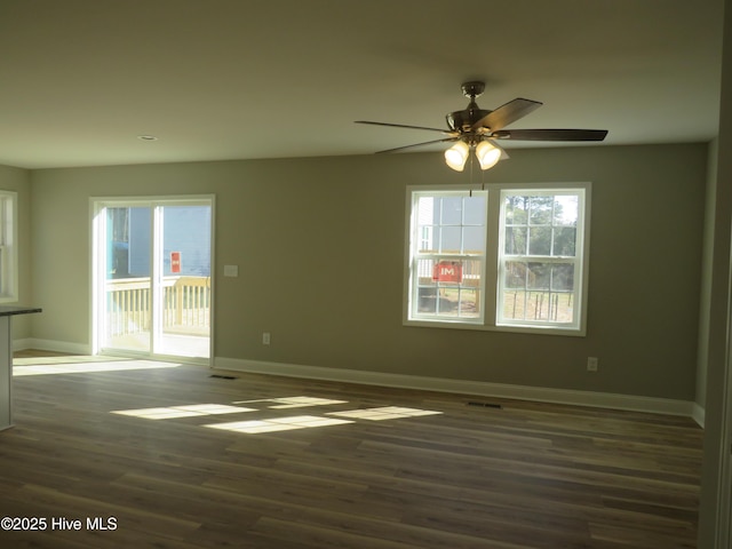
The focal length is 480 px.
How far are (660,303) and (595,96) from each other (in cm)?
225

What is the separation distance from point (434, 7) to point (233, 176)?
396cm

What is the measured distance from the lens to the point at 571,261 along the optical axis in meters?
4.61

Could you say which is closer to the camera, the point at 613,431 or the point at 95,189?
the point at 613,431

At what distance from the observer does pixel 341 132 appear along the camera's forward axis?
409 centimetres

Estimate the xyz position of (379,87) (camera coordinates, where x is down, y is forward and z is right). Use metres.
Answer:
(-1.17, 2.97, 0.08)

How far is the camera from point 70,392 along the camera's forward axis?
457cm

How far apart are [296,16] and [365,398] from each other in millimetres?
3438

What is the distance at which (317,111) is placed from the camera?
11.5 feet

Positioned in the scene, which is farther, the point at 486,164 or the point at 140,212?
the point at 140,212

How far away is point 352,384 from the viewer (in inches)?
199

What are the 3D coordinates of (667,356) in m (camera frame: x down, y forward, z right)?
(0.75, 4.35, 2.76)

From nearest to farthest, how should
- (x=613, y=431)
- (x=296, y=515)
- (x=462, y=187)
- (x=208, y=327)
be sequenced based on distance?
(x=296, y=515), (x=613, y=431), (x=462, y=187), (x=208, y=327)

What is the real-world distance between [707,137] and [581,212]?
3.70 ft

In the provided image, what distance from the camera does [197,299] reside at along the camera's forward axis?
5973 millimetres

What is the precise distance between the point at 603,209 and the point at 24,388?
19.2 ft

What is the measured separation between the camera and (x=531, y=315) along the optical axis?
15.6 ft

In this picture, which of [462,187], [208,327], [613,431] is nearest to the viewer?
[613,431]

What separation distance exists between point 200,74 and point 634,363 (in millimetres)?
4323

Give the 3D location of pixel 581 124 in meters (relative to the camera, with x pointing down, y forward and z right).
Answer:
(-1.17, 3.70, 1.68)

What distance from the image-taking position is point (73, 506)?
102 inches

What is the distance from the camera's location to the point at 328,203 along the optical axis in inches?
204

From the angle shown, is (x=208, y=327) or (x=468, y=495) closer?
(x=468, y=495)
